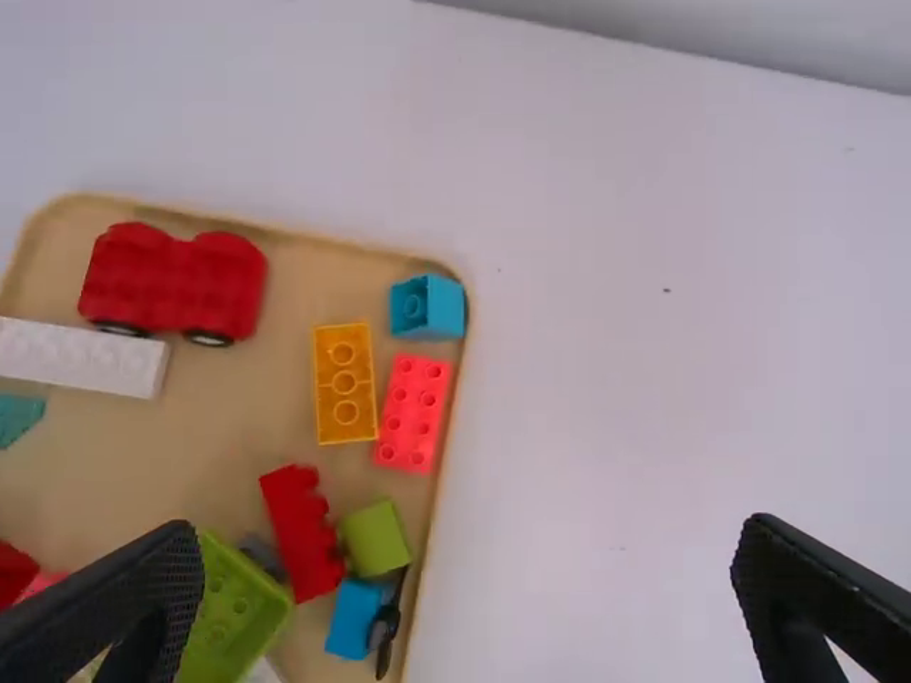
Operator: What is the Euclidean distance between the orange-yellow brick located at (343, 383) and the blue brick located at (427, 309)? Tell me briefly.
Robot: Roughly 6.1 cm in a straight line.
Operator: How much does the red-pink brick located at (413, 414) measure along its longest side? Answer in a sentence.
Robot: That's around 6.5 cm.
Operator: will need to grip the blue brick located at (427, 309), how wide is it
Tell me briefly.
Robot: Somewhere near 4.5 cm.
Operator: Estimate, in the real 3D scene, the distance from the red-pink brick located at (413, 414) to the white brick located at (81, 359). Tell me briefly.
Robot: Approximately 18.7 cm.
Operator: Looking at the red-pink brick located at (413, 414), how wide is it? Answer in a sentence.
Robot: It measures about 3.4 cm.
